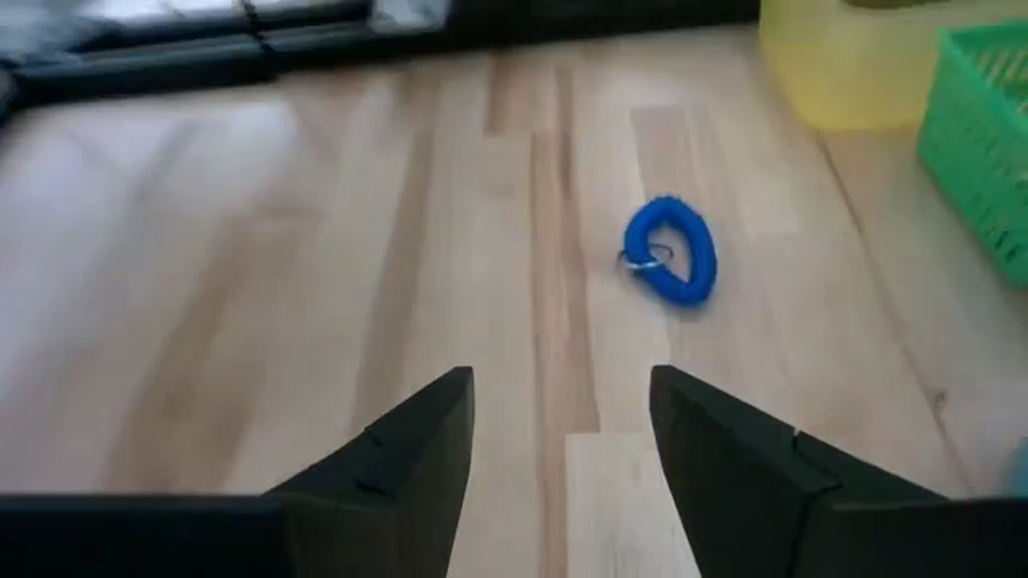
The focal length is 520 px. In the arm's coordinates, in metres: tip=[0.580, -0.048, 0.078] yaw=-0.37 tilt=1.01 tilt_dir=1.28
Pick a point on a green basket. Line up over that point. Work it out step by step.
Green basket: pixel (972, 143)
Going straight down, the gripper lands at: (578, 504)
Error right in the image: about 0.171 m
Error up in the image: about 0.128 m
Image right, in the arm's axes = (cos(yaw), sin(yaw)) = (cos(-0.37), sin(-0.37)) = (0.932, -0.362)
Image up, in the arm's axes = (-sin(yaw), cos(yaw)) = (0.362, 0.932)
Move = error right * image right + error up * image up = 0.171 * (0.932, -0.362) + 0.128 * (0.362, 0.932) = (0.206, 0.057) m
Target = tip + move = (0.580, -0.048) + (0.206, 0.057) = (0.786, 0.009) m
Distance to move = sqrt(0.206^2 + 0.057^2) = 0.214 m
Already lined up (within 0.02 m)? 0.214 >= 0.02, so no
